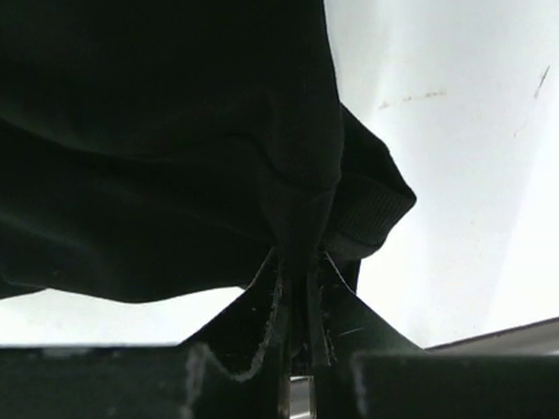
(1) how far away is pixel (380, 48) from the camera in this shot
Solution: 17 centimeters.
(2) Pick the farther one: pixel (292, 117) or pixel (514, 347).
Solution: Pixel (514, 347).
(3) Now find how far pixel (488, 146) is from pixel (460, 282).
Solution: 9 centimeters.
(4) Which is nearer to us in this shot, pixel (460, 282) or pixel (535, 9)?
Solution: Pixel (535, 9).
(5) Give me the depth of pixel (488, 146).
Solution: 20 centimeters.
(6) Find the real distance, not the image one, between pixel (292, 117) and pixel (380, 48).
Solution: 4 centimeters.
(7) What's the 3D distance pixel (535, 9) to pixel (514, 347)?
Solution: 23 centimeters.
